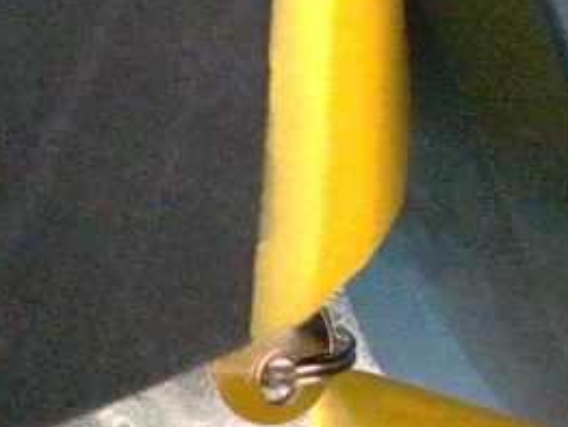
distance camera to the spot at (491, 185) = 7.7 cm.
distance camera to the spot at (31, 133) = 4.2 cm.
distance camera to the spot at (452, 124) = 7.7 cm.
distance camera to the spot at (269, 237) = 5.1 cm.
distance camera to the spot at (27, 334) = 4.2 cm.
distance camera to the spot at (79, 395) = 4.4 cm.
